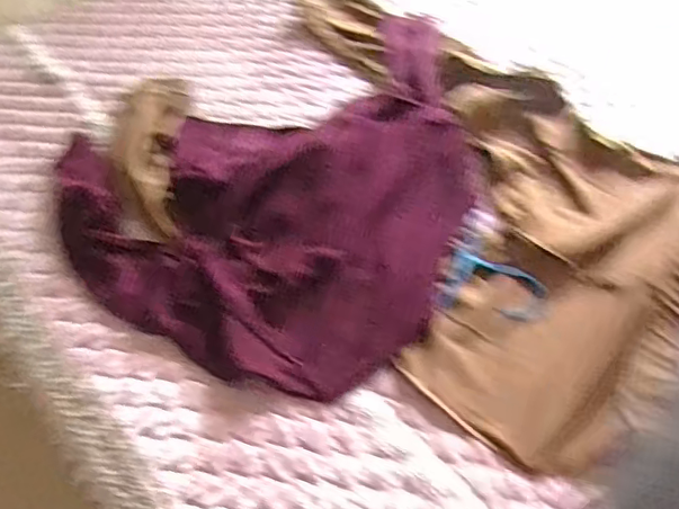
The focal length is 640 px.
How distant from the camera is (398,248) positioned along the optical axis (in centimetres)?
69.3

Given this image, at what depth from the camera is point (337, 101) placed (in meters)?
0.874

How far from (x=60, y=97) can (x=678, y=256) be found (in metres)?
0.785

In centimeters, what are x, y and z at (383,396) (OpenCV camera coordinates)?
(4.1, 13.4, 60.2)

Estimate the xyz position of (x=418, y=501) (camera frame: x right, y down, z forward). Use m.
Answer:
(0.067, 0.211, 0.549)

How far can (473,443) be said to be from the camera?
0.581 metres

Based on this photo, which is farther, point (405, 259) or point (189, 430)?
point (405, 259)

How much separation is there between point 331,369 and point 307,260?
11.7 centimetres

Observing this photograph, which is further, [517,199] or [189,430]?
[517,199]

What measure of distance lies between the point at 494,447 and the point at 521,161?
348 millimetres

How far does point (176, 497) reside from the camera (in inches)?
21.42

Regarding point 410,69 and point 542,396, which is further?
point 410,69

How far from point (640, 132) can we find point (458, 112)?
23.0cm

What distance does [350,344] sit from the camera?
2.127ft

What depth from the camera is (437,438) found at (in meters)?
0.584

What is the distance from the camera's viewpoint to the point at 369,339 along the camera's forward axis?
0.649m

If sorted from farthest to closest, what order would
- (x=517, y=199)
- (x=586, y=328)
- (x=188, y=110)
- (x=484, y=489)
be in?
(x=188, y=110) > (x=517, y=199) > (x=586, y=328) > (x=484, y=489)

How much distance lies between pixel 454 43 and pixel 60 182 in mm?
558

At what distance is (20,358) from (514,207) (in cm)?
55.7

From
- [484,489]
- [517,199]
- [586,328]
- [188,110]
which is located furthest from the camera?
[188,110]

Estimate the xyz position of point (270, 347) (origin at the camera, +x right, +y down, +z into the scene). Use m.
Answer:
(-0.069, 0.093, 0.637)

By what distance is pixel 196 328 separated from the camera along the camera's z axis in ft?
2.088

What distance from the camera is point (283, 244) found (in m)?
0.680
